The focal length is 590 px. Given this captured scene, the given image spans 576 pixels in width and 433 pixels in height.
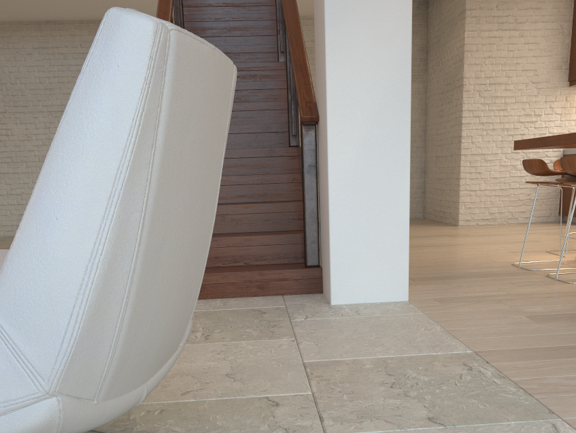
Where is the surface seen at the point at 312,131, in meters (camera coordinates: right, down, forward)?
(0.15, -0.49, 3.66)

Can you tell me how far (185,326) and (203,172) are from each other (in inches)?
16.1

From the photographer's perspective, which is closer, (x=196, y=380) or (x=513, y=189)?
(x=196, y=380)

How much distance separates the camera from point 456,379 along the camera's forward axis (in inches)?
79.3

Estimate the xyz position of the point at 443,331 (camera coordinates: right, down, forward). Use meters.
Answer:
(0.71, 0.52, 2.67)

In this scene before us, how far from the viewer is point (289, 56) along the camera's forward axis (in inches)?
182

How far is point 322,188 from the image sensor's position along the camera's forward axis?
352 cm

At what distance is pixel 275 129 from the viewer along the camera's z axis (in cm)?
483

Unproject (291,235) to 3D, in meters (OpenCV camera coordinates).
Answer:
(0.02, 0.13, 3.88)

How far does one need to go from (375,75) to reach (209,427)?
2.18 meters

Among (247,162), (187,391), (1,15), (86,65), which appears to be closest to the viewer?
(86,65)

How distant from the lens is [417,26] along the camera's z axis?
911 centimetres

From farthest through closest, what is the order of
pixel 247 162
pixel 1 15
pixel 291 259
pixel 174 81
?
pixel 1 15 > pixel 247 162 > pixel 291 259 > pixel 174 81

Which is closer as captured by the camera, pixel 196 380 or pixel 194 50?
pixel 194 50

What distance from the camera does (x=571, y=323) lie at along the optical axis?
272 centimetres

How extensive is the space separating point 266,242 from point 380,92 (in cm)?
118

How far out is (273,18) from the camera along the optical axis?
6.26m

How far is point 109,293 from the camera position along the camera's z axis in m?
1.04

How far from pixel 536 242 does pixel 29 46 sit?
7112 millimetres

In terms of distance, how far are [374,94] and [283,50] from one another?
94.7 inches

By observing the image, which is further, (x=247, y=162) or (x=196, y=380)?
(x=247, y=162)

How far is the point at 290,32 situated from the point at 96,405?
360cm

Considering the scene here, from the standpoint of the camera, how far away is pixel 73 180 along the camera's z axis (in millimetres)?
1000
